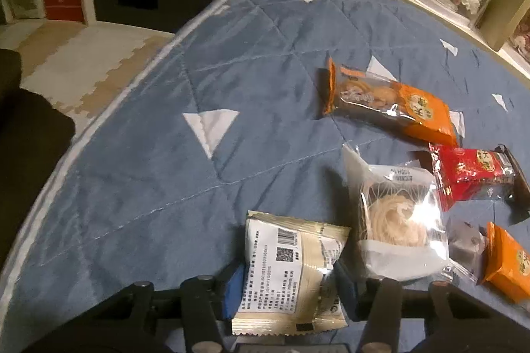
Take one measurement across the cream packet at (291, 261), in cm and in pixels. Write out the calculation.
True size ≈ 6.0 cm
Edges: (287, 334), (294, 218)
Size in pixels = sqrt((294 - 287)^2 + (334 - 218)^2) = 116 px
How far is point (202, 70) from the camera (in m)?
0.209
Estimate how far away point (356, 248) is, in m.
0.161
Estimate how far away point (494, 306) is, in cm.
19.5
